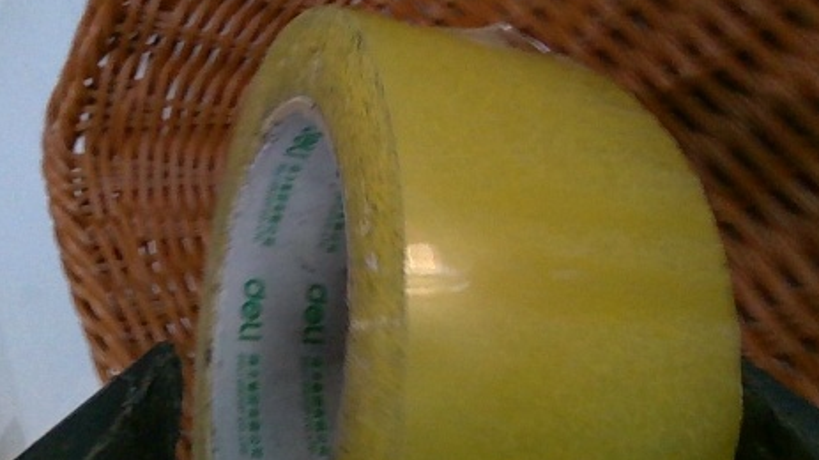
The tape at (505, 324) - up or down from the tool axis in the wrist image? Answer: up
